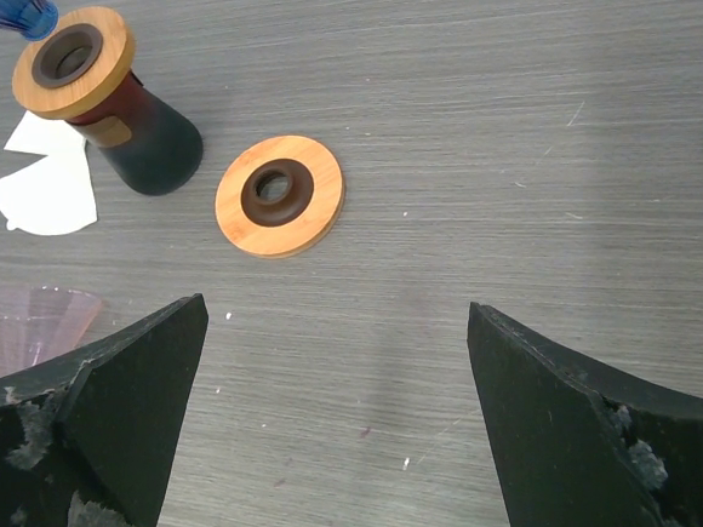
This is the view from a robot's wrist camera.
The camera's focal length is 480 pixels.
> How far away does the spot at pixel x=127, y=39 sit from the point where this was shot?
roughly 34.3 centimetres
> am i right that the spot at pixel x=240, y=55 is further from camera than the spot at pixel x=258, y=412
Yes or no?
yes
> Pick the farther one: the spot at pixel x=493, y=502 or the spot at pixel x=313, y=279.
the spot at pixel x=313, y=279
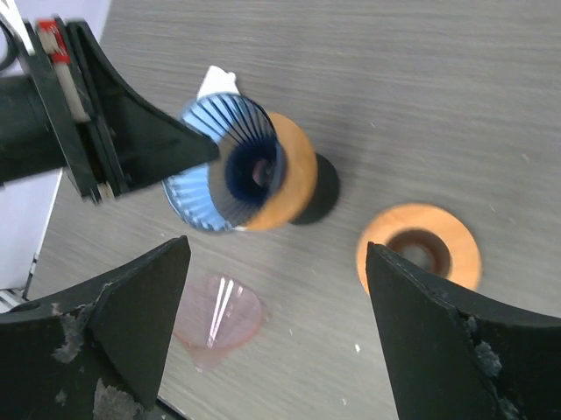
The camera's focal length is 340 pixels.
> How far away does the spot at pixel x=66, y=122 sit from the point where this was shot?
roughly 17.8 centimetres
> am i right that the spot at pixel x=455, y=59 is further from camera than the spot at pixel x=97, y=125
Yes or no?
yes
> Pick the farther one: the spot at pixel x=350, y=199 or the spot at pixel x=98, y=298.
the spot at pixel x=350, y=199
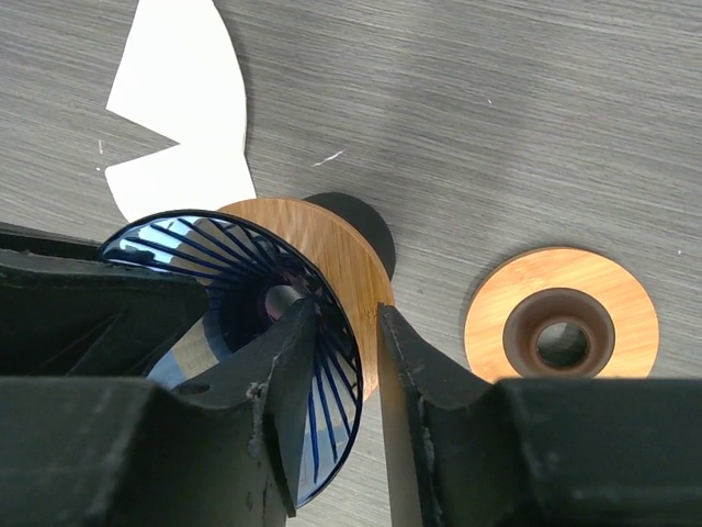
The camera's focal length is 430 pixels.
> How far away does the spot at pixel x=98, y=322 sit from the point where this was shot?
roughly 11.8 centimetres
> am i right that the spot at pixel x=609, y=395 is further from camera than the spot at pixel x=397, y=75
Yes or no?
no
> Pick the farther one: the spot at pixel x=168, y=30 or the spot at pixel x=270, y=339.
the spot at pixel x=168, y=30
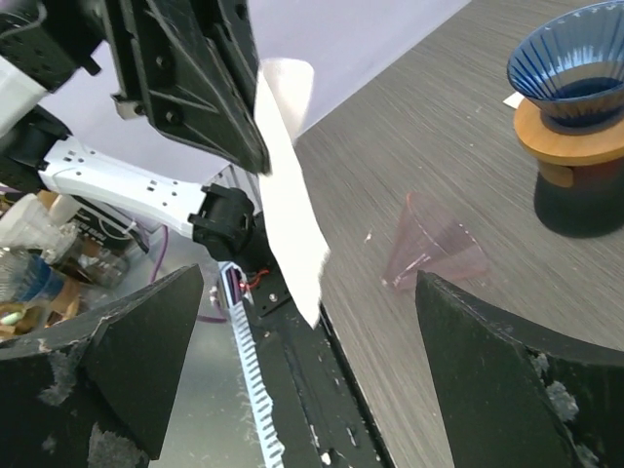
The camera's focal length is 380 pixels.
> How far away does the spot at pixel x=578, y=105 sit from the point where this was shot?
roughly 25.1 centimetres
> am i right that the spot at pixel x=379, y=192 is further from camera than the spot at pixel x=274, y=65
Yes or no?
yes
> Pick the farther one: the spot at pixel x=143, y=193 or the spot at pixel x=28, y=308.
the spot at pixel x=28, y=308
